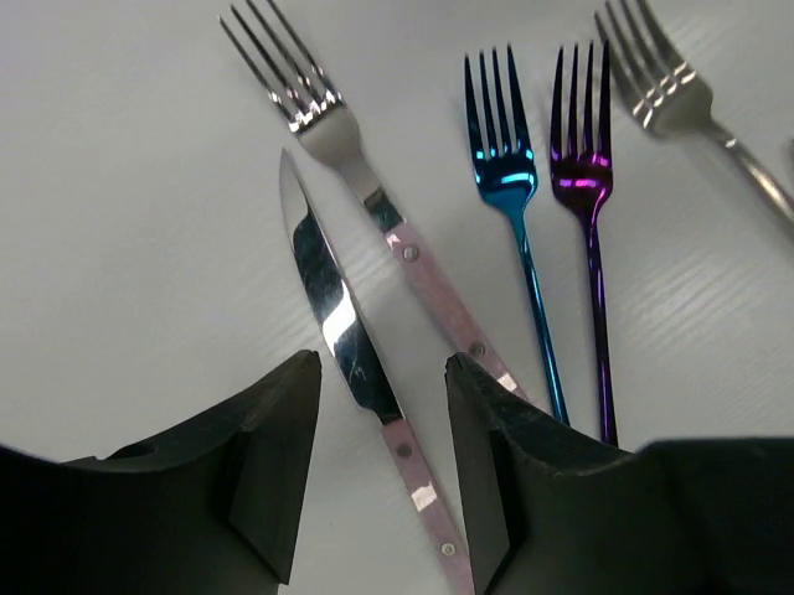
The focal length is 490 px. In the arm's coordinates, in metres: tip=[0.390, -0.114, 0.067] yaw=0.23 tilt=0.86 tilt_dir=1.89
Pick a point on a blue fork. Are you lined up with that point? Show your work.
Blue fork: pixel (505, 174)
Where the gripper would land, going straight down: (400, 337)
Offset right in the picture: about 0.043 m
Offset up in the picture: about 0.066 m
Picture right, in the arm's axes = (cos(yaw), sin(yaw)) = (cos(0.23), sin(0.23)) = (0.974, 0.228)
Picture up, in the arm's axes = (-sin(yaw), cos(yaw)) = (-0.228, 0.974)
Move = offset right * picture right + offset up * picture up = 0.043 * (0.974, 0.228) + 0.066 * (-0.228, 0.974) = (0.027, 0.074) m
Goal = tip + move = (0.390, -0.114) + (0.027, 0.074) = (0.417, -0.040) m
Distance to move = sqrt(0.027^2 + 0.074^2) = 0.079 m
Lined up (within 0.02 m)? 0.079 >= 0.02, so no
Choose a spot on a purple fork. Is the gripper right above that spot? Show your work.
Purple fork: pixel (579, 172)
Where the gripper would land, going straight down: (400, 337)
Offset right in the picture: about 0.072 m
Offset up in the picture: about 0.066 m
Picture right, in the arm's axes = (cos(yaw), sin(yaw)) = (cos(0.23), sin(0.23)) = (0.974, 0.228)
Picture up, in the arm's axes = (-sin(yaw), cos(yaw)) = (-0.228, 0.974)
Move = offset right * picture right + offset up * picture up = 0.072 * (0.974, 0.228) + 0.066 * (-0.228, 0.974) = (0.055, 0.081) m
Goal = tip + move = (0.390, -0.114) + (0.055, 0.081) = (0.445, -0.033) m
Distance to move = sqrt(0.055^2 + 0.081^2) = 0.098 m
Lined up (within 0.02 m)? 0.098 >= 0.02, so no
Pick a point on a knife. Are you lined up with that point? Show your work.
Knife: pixel (335, 306)
Where the gripper would land, going straight down: (400, 337)
Offset right in the picture: about -0.027 m
Offset up in the picture: about 0.013 m
Picture right, in the arm's axes = (cos(yaw), sin(yaw)) = (cos(0.23), sin(0.23)) = (0.974, 0.228)
Picture up, in the arm's axes = (-sin(yaw), cos(yaw)) = (-0.228, 0.974)
Move = offset right * picture right + offset up * picture up = -0.027 * (0.974, 0.228) + 0.013 * (-0.228, 0.974) = (-0.029, 0.007) m
Goal = tip + move = (0.390, -0.114) + (-0.029, 0.007) = (0.361, -0.107) m
Distance to move = sqrt((-0.029)^2 + 0.007^2) = 0.030 m
Lined up (within 0.02 m)? 0.030 >= 0.02, so no
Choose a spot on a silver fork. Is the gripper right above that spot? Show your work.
Silver fork: pixel (665, 96)
Where the gripper would land, going straight down: (400, 337)
Offset right in the picture: about 0.104 m
Offset up in the picture: about 0.095 m
Picture right, in the arm's axes = (cos(yaw), sin(yaw)) = (cos(0.23), sin(0.23)) = (0.974, 0.228)
Picture up, in the arm's axes = (-sin(yaw), cos(yaw)) = (-0.228, 0.974)
Move = offset right * picture right + offset up * picture up = 0.104 * (0.974, 0.228) + 0.095 * (-0.228, 0.974) = (0.080, 0.116) m
Goal = tip + move = (0.390, -0.114) + (0.080, 0.116) = (0.470, 0.002) m
Distance to move = sqrt(0.080^2 + 0.116^2) = 0.141 m
Lined up (within 0.02 m)? 0.141 >= 0.02, so no
